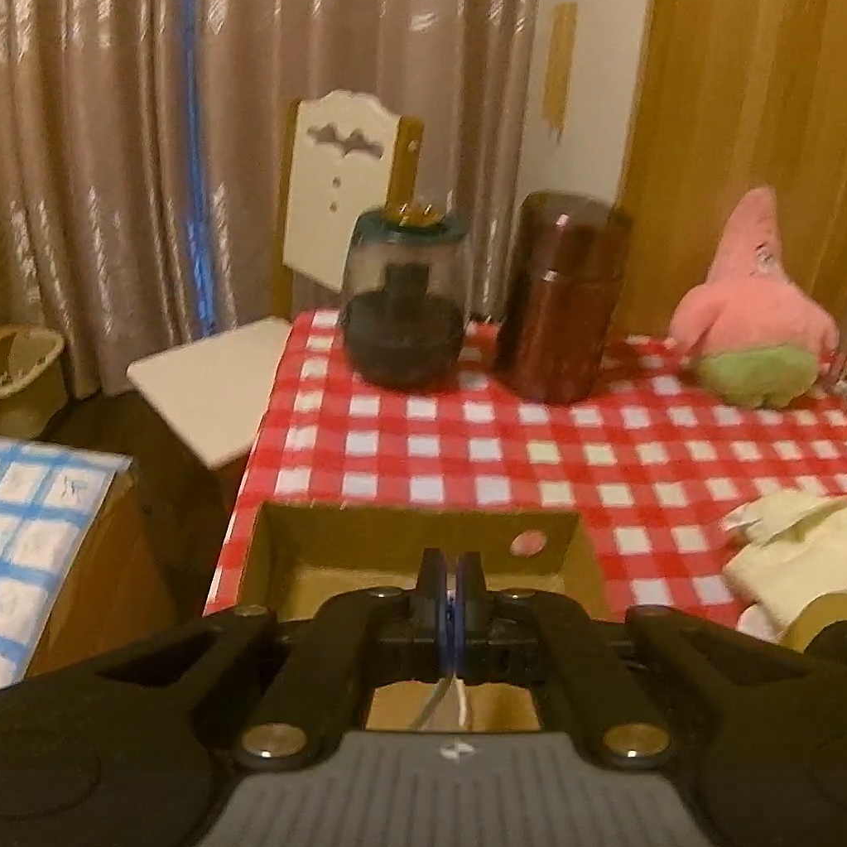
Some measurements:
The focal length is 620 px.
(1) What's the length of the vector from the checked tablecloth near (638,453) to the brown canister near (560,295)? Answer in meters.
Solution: The distance of the checked tablecloth near (638,453) from the brown canister near (560,295) is about 0.164 meters.
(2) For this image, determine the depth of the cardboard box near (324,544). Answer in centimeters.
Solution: The z-distance from the camera to the cardboard box near (324,544) is 39.7 centimeters.
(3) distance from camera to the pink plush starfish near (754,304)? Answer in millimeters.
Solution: Relative to the camera, the pink plush starfish near (754,304) sits at a depth of 582 millimeters.
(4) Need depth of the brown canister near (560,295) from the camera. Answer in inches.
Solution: The z-distance from the camera to the brown canister near (560,295) is 22.0 inches.
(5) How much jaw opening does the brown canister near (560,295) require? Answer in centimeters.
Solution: The physical width of the brown canister near (560,295) comes out to 10.6 centimeters.
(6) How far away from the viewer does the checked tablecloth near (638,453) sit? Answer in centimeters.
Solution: In this image, the depth of the checked tablecloth near (638,453) is roughly 56.2 centimeters.
